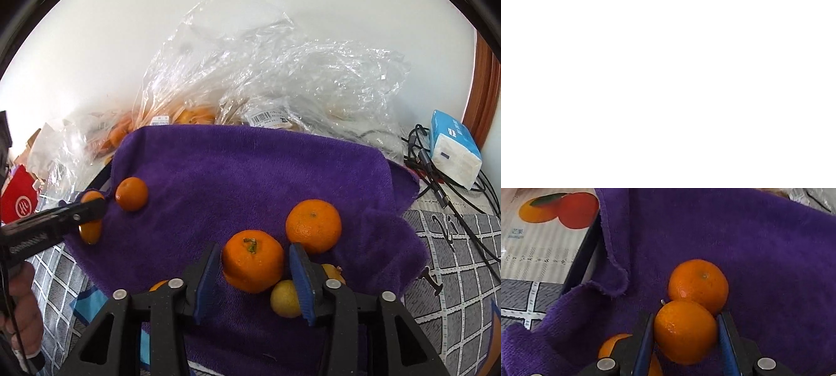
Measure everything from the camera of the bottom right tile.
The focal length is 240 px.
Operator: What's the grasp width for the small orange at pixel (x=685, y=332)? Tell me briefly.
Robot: Roughly 3.1 centimeters.
